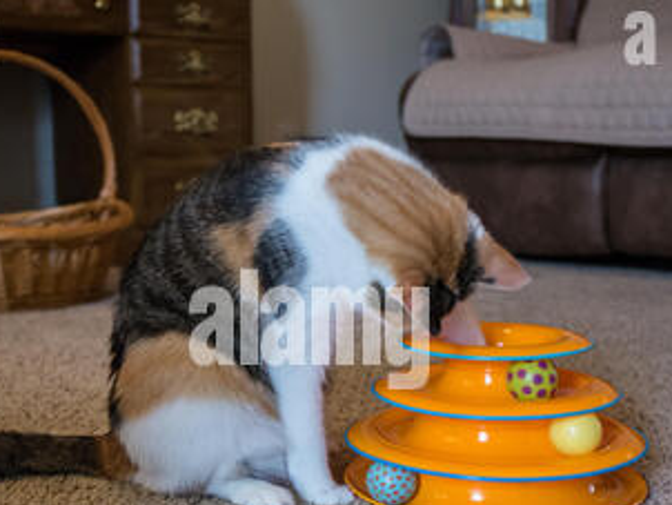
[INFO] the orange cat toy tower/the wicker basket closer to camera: The orange cat toy tower.
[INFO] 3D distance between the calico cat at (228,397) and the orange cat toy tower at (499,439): 0.228 meters.
